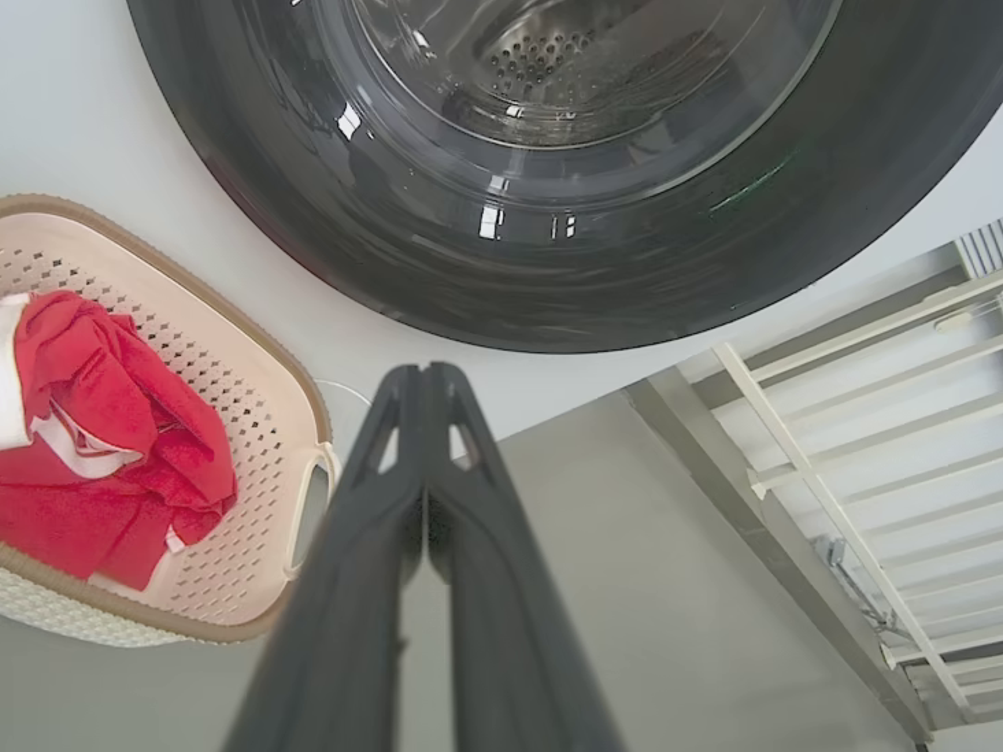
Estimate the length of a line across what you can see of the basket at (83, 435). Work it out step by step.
Physical size ~ 26.8 cm
Opposite edges: (3, 614), (165, 257)
Size in the image = sqrt((165 - 3)**2 + (614 - 257)**2) = 392 px
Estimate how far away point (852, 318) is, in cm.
154.0
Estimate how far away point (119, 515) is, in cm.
50.6
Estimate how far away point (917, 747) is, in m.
2.02
